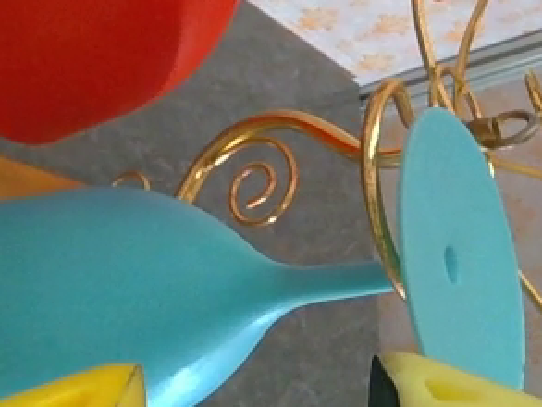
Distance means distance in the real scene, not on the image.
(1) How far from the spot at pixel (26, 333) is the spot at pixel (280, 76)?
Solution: 63.9 cm
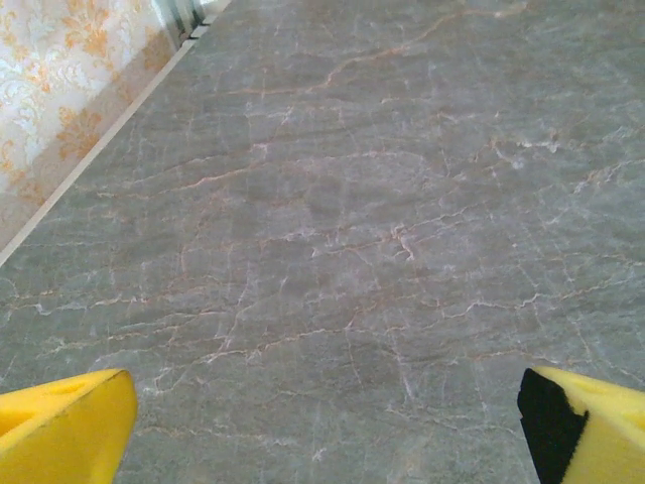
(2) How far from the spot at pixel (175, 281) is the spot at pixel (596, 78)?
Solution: 29.3 cm
